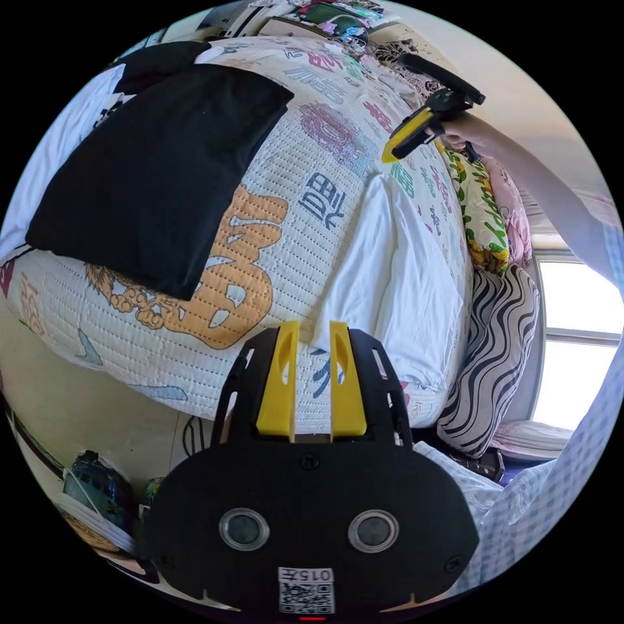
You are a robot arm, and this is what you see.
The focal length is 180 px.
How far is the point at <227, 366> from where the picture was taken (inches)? I'd say 5.5 in.
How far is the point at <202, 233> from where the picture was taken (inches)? I'd say 4.3 in.
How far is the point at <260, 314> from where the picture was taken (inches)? I'd say 6.2 in.
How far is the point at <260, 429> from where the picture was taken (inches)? I'd say 2.4 in.
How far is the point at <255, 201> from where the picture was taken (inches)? I'd say 5.9 in.
